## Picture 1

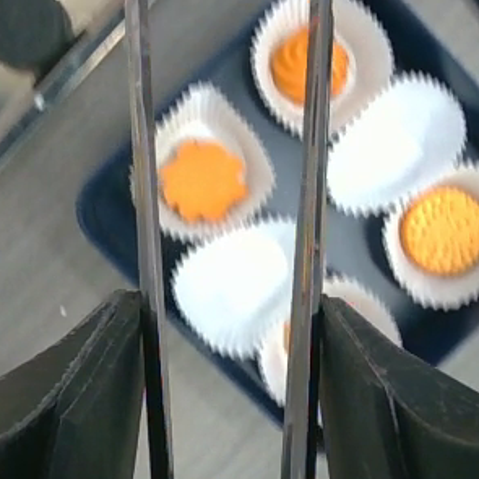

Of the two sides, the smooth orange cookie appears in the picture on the right.
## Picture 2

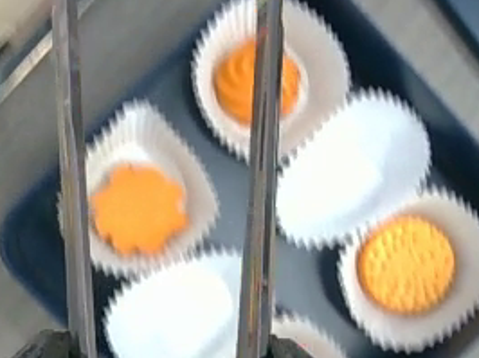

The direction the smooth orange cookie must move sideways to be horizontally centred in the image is left.
